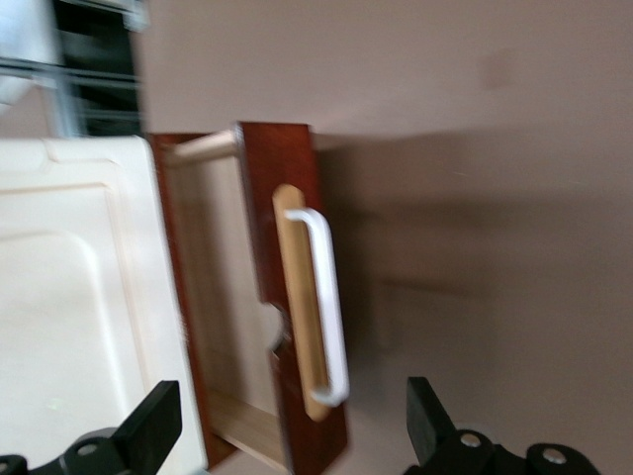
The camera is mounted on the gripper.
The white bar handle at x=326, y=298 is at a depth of 30.7cm.
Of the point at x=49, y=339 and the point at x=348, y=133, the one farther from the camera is the point at x=348, y=133.
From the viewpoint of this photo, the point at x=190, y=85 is 62.5cm away.
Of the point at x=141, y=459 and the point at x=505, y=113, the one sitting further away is the point at x=505, y=113.
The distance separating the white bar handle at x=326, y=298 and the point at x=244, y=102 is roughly 35.6cm.
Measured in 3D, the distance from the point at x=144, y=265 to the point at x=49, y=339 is 9.1cm.
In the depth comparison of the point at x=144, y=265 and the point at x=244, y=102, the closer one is the point at x=144, y=265.
